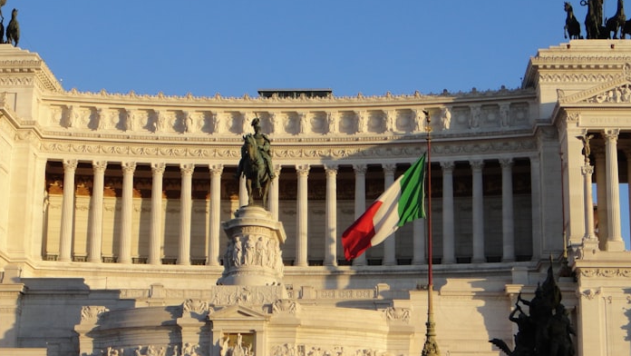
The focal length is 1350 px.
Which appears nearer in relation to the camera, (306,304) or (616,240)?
(306,304)

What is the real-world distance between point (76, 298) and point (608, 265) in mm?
27137

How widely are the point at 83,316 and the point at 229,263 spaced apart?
7020 mm

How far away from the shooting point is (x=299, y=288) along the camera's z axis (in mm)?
64424

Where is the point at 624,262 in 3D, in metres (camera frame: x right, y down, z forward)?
(15.16, 4.17, 66.64)

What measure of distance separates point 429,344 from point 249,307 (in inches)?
498

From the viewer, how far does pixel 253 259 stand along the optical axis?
6152 cm

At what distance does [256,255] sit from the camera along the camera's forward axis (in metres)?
61.6

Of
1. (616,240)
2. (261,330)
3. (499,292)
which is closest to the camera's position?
(261,330)

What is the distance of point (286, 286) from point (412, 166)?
27.7ft

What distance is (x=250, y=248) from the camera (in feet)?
202

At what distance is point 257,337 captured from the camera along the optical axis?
2232 inches

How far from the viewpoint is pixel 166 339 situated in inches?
2284

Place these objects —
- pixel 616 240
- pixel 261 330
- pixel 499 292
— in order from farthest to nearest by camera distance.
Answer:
pixel 616 240 → pixel 499 292 → pixel 261 330

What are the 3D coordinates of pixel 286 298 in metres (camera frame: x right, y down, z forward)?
(-1.28, 5.21, 58.67)

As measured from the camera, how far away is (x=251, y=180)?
6233 cm

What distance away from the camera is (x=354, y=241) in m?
60.3

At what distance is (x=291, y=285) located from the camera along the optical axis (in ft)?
218

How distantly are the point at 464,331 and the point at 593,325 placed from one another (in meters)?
6.32

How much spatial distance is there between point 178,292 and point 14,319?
947 centimetres

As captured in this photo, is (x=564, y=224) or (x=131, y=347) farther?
(x=564, y=224)

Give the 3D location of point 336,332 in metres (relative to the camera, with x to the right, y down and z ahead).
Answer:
(0.91, 6.61, 57.82)
